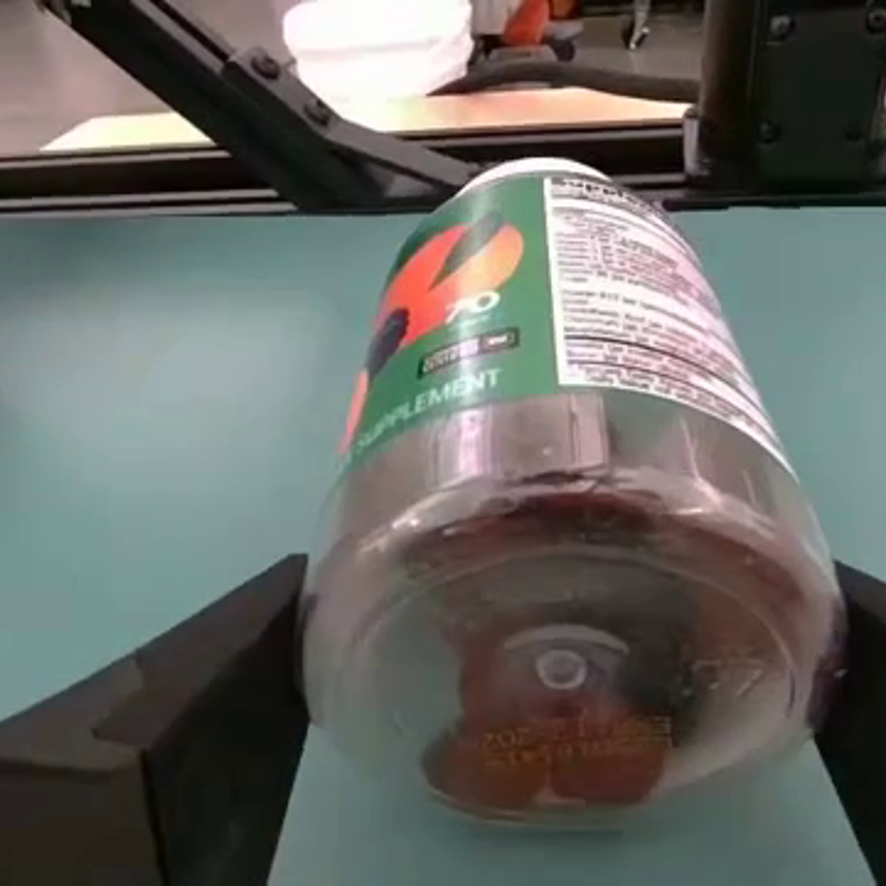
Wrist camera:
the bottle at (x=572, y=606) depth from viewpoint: 8 centimetres
